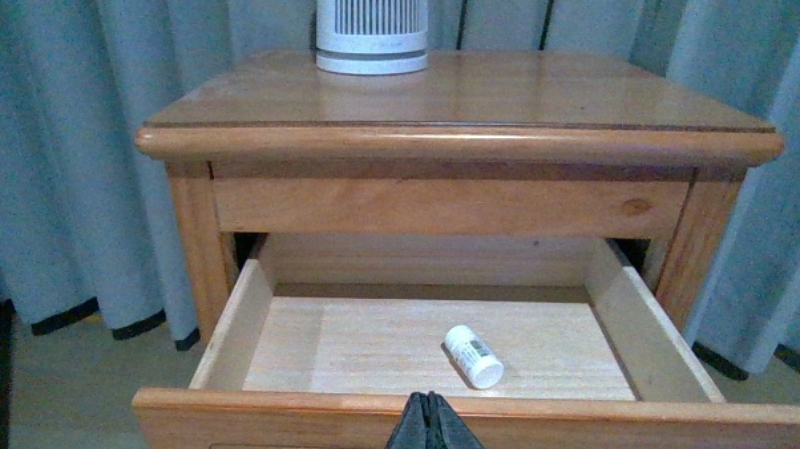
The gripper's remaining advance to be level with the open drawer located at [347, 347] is 12.7 inches.
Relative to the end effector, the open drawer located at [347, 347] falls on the left.
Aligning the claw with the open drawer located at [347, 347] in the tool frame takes 1.3 inches to the left and 8.2 inches down.
